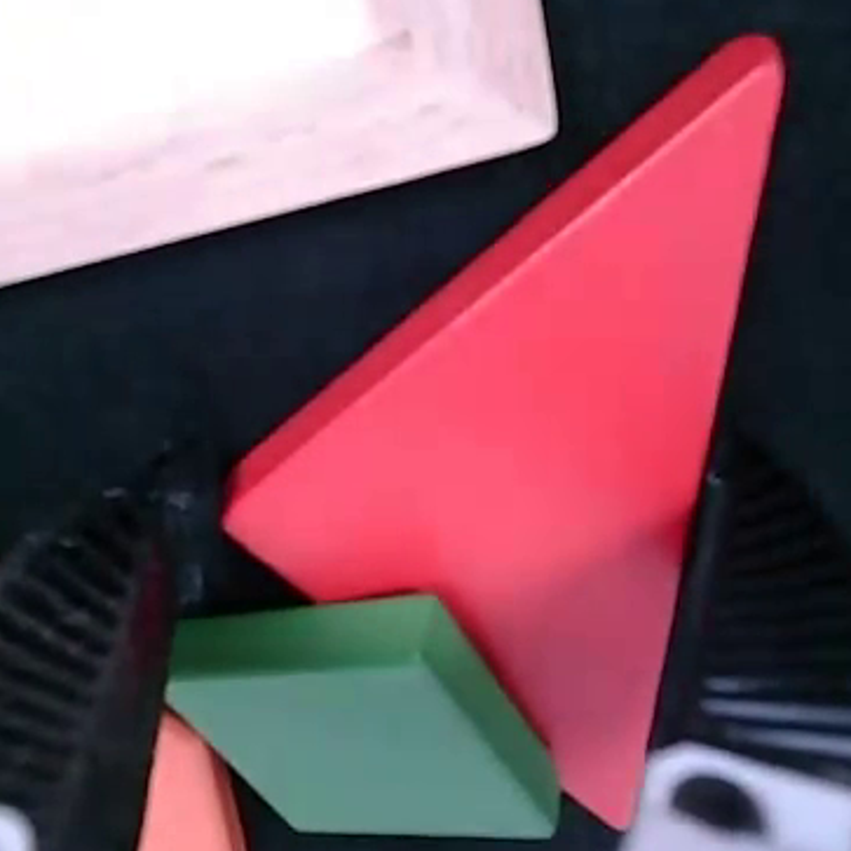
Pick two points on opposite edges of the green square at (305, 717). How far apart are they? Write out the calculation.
Physical size ≈ 3.9 cm
Edges: (184, 717), (523, 717)
Apparent size = 523 - 184 = 339 px
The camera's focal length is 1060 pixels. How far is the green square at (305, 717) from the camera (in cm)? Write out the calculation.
Depth = focal length * physical size / apparent size = 1060 * 3.9 / 339 = 12.2 cm
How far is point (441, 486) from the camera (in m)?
0.11
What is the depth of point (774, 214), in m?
0.11
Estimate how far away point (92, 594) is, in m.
0.10
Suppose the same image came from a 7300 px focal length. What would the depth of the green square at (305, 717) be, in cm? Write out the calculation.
Depth = focal length * physical size / apparent size = 7300 * 3.9 / 339 = 84.0 cm
